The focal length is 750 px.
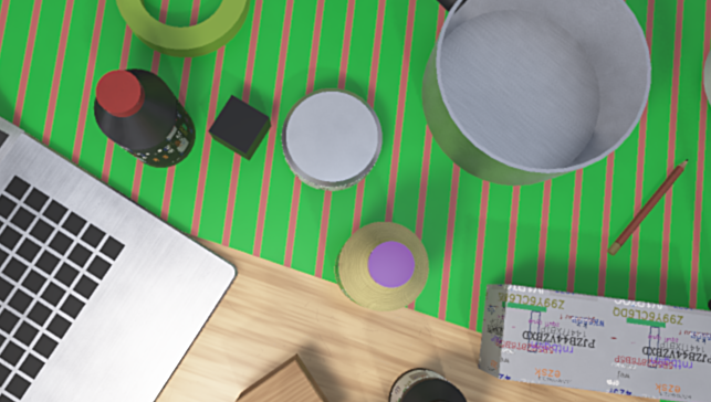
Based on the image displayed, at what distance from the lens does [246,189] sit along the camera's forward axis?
657mm

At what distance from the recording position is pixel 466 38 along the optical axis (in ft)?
2.23

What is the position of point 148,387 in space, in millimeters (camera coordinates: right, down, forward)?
(-170, 153, 622)

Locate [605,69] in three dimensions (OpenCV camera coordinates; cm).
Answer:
(22.0, -11.7, 66.3)

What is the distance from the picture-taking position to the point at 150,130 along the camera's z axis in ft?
1.78

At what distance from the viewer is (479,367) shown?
2.118ft

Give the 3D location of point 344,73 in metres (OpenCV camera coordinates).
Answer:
(-0.010, -0.115, 0.673)

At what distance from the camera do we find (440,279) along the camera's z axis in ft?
2.16

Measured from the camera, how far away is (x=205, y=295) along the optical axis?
2.075 ft

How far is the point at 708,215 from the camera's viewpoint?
678 millimetres

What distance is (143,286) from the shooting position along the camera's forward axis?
630 millimetres

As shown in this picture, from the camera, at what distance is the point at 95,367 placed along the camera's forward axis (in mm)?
621
